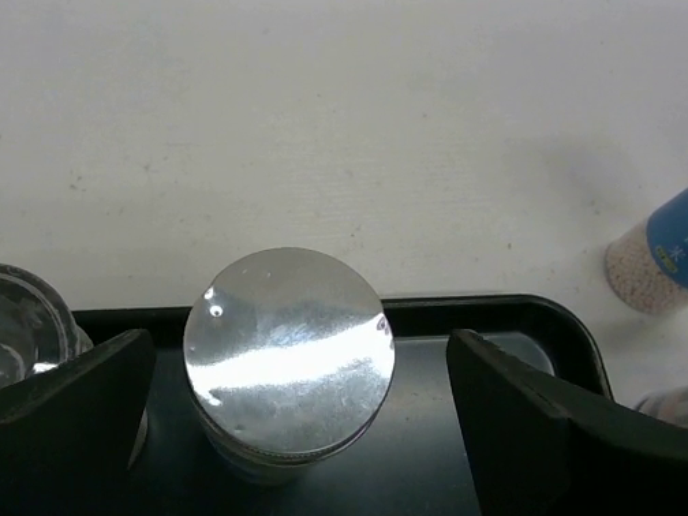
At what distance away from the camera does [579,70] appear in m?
0.437

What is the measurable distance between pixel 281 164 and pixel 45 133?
14.9 centimetres

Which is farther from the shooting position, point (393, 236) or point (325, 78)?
point (325, 78)

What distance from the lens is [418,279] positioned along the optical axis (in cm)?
32.8

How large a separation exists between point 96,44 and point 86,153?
0.300 feet

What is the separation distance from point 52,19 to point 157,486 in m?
0.321

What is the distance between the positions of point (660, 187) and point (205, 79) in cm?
33.2

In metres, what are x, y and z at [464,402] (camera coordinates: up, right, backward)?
(-0.036, 0.030, -0.134)

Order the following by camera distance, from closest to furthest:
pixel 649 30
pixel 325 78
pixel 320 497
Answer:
pixel 320 497, pixel 325 78, pixel 649 30

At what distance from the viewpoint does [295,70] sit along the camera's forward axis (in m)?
0.383

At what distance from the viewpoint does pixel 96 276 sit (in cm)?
29.1

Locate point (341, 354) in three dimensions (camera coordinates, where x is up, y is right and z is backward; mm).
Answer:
(-26, -1, -143)

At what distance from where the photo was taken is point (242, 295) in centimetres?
14.4

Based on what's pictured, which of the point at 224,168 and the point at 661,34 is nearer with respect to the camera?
the point at 224,168

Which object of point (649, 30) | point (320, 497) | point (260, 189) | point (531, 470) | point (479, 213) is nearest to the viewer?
point (531, 470)

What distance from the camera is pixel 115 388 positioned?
0.394 ft

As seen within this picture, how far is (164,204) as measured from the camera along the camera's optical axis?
319mm

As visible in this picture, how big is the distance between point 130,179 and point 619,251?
0.309m

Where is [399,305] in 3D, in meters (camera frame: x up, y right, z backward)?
(-0.026, 0.030, -0.292)

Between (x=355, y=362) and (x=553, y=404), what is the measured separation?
0.062 meters

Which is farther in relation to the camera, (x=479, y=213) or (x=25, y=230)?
(x=479, y=213)

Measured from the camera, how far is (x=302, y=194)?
0.339 metres

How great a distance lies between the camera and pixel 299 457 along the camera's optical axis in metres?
0.134
